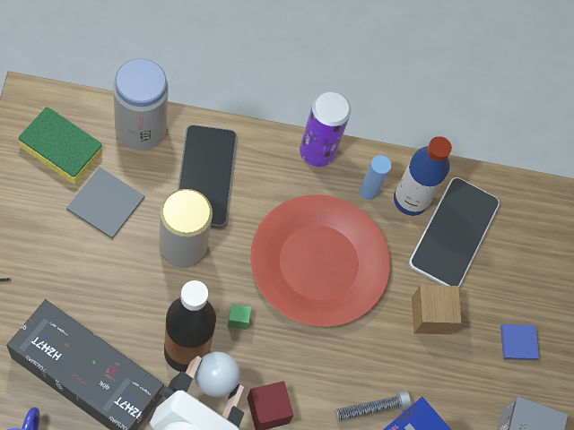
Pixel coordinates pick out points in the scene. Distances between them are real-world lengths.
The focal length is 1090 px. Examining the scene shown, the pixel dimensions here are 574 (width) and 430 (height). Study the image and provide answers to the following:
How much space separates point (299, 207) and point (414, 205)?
16.1cm

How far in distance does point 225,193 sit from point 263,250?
99mm

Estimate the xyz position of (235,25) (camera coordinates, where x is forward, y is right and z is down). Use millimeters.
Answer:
(2738, -130, -477)

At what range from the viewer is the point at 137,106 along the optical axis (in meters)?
1.42

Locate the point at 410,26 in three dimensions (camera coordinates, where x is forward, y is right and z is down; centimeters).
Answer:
(280.2, 31.7, -48.6)

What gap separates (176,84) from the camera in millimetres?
2650

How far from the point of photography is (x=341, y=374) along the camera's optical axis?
144.6 cm

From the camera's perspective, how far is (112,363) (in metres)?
1.35

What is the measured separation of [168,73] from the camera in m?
2.66

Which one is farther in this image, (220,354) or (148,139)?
(148,139)

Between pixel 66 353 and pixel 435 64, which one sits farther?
pixel 435 64

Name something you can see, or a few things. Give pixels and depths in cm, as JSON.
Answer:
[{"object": "phone", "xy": [454, 233], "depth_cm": 153.9}, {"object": "can", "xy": [185, 227], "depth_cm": 136.9}]

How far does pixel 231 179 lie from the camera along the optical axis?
60.28 inches

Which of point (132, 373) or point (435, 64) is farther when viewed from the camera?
point (435, 64)

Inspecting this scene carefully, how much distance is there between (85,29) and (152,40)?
16.5cm

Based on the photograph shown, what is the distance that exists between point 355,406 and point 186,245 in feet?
0.99

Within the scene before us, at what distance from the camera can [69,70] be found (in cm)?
263.0

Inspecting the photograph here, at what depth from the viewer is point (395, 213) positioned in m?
1.55
